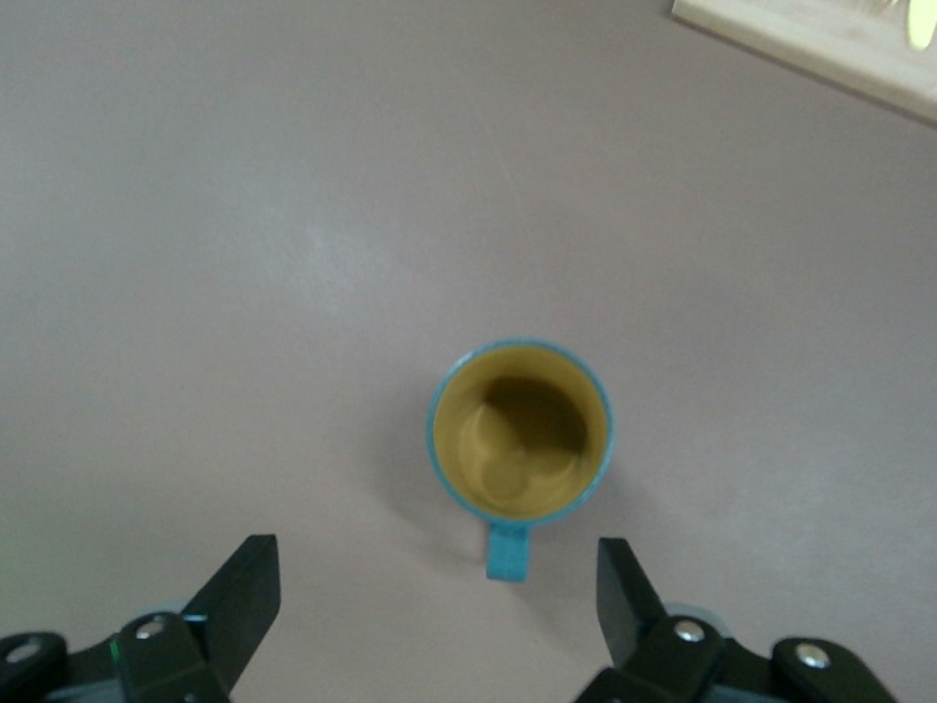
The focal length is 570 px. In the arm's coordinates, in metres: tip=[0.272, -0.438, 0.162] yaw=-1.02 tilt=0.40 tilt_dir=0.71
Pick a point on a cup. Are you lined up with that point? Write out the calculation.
Cup: pixel (519, 447)
Where the gripper would land: (477, 554)
Gap right in the picture ≈ 0.026 m
Gap up in the picture ≈ 0.060 m
Picture right, in the arm's axes = (cos(yaw), sin(yaw)) = (cos(-1.02), sin(-1.02)) = (0.523, -0.852)
Picture up, in the arm's axes = (-sin(yaw), cos(yaw)) = (0.852, 0.523)
Move = gap right * picture right + gap up * picture up = 0.026 * (0.523, -0.852) + 0.060 * (0.852, 0.523) = (0.065, 0.009) m
New position = tip + move = (0.272, -0.438) + (0.065, 0.009) = (0.337, -0.429) m
Distance to move = sqrt(0.065^2 + 0.009^2) = 0.066 m
Lined up (within 0.02 m)? 0.066 >= 0.02, so no
